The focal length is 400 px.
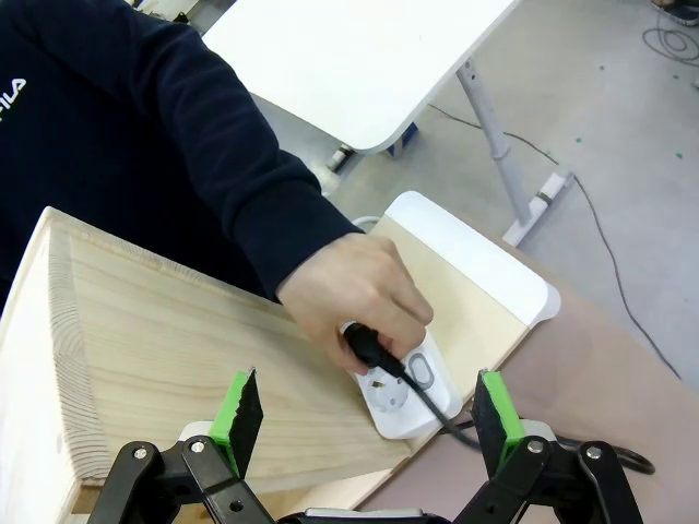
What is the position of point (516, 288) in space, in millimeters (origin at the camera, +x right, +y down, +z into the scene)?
(145, 16, 327)

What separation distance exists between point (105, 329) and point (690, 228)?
59.06 inches

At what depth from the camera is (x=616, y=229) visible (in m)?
1.123

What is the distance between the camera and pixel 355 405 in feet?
1.092

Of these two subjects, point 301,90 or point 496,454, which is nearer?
point 496,454

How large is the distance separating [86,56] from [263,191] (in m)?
0.236

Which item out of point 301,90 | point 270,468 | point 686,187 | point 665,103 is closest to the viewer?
point 270,468

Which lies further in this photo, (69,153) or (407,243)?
(407,243)

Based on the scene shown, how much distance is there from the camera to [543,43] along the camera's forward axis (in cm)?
153.4

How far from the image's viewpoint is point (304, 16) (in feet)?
2.938

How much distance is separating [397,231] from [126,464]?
36.5 centimetres

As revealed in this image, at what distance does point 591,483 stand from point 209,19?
5.569m

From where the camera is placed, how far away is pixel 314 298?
0.279 meters

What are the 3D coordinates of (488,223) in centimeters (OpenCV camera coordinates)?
(51.8, -17.9, 141.6)

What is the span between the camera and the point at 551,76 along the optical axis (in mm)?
1458

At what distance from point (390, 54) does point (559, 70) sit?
1273 millimetres

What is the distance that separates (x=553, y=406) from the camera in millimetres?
322

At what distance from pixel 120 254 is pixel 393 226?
273mm

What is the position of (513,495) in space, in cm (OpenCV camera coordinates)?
(3.5, 4.8, 7.0)

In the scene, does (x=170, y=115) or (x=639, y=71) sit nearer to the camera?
(x=170, y=115)

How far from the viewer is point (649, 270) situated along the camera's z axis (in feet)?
3.348

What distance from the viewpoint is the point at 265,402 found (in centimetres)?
23.6

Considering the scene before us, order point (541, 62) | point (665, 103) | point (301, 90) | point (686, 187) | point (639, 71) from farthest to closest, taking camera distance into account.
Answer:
point (541, 62) → point (639, 71) → point (665, 103) → point (686, 187) → point (301, 90)
